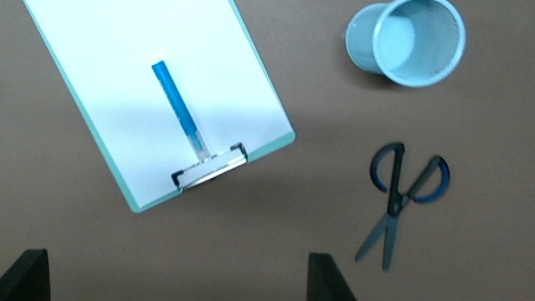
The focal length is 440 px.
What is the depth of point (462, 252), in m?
0.553
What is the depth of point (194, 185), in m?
0.545
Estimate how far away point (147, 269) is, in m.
0.560
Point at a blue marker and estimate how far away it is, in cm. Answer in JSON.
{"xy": [164, 78], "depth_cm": 51.5}
